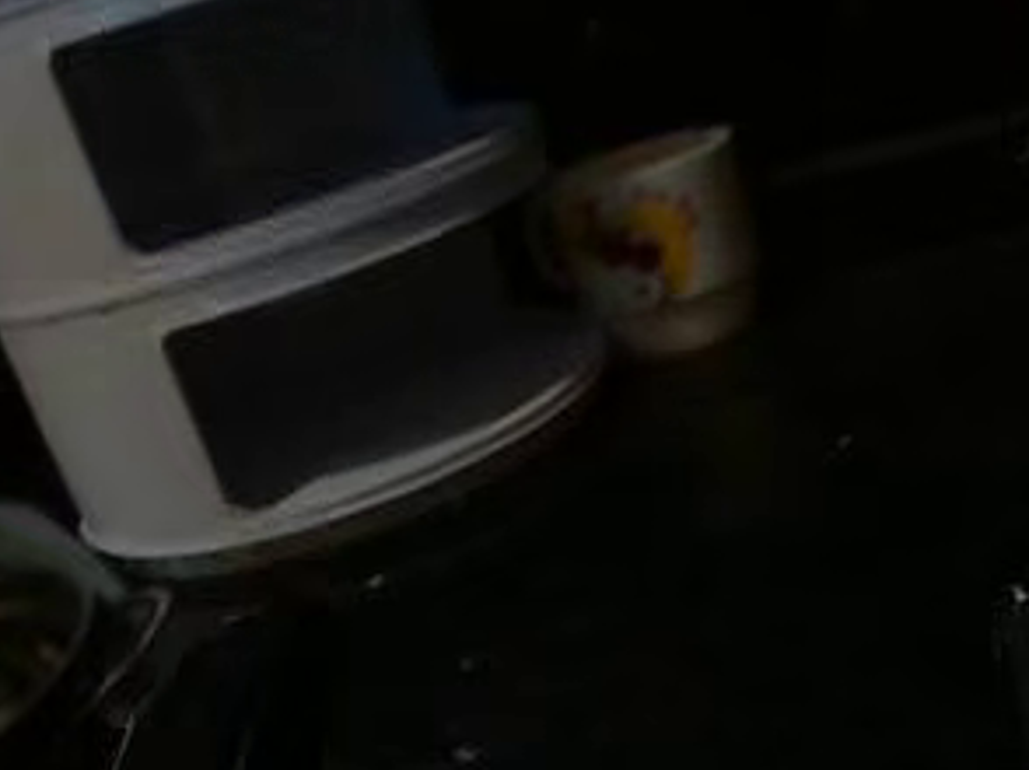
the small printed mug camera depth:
0.58 meters
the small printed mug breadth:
0.08 meters
